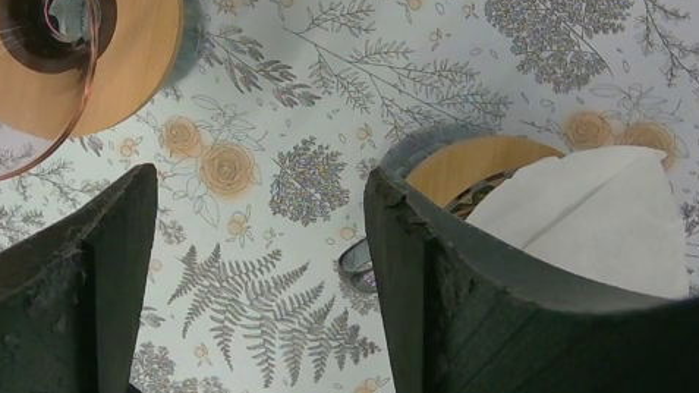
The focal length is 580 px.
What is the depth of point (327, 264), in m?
0.416
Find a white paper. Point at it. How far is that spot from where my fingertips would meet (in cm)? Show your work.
Where the fingertips would meet: at (258, 180), depth ≈ 14.9 cm
White paper: at (594, 211), depth ≈ 22.5 cm
Forward = object depth - fingertip depth = 22.5 - 14.9 = 7.6 cm
Right of the fingertips ≈ 13.1 cm
Down from the fingertips ≈ 2.2 cm
Straight-line distance = √(forward² + right² + down²) = √(7.6² + 13.1² + 2.2²) = 15.3 cm
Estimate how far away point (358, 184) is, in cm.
40.9
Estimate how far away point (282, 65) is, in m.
0.408
